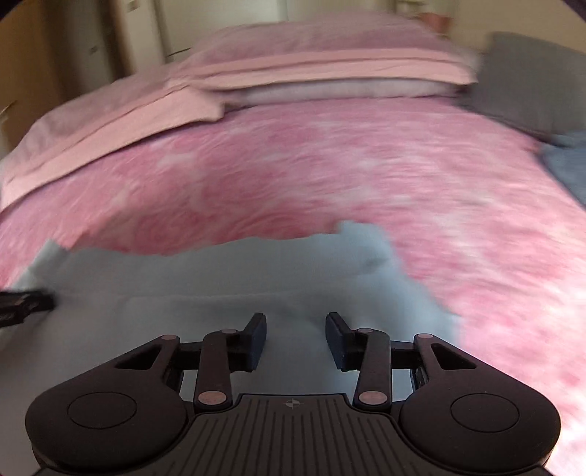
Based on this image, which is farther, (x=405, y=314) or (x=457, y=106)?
(x=457, y=106)

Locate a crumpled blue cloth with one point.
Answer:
[571,164]

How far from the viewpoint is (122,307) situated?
19.1cm

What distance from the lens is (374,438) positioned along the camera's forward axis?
0.044m

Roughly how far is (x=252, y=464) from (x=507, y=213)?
340 mm

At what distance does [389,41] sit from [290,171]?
0.471 m

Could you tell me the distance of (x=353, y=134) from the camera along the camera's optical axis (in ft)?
1.389

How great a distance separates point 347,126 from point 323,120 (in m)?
0.059

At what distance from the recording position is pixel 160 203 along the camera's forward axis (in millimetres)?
348

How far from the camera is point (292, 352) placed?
0.150m

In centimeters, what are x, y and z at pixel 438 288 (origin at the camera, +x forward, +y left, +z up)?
(18.8, -11.4, -2.6)

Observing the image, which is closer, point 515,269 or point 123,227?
point 515,269

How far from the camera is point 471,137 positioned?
39.8 cm

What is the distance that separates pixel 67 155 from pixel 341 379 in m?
0.755

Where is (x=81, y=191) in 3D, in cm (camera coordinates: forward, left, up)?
(43.9, 43.3, 13.2)

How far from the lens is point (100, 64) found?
1987mm

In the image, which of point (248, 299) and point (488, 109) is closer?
point (248, 299)

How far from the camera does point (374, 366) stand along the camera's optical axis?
2.80 inches
